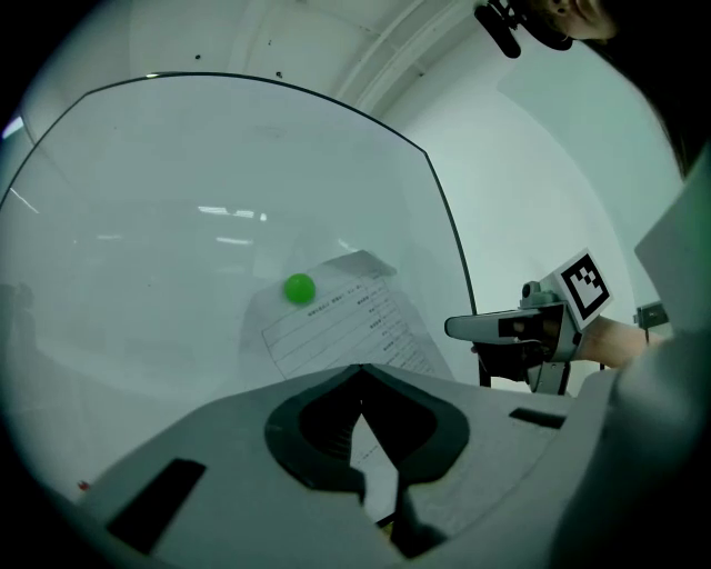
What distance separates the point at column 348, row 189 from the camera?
~24.7cm.

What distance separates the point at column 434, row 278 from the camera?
~29.4cm.

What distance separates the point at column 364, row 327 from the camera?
~19.4cm.

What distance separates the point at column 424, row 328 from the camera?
~24.4cm.

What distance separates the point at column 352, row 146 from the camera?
~29.1cm.

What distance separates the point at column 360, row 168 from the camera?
~27.8cm.

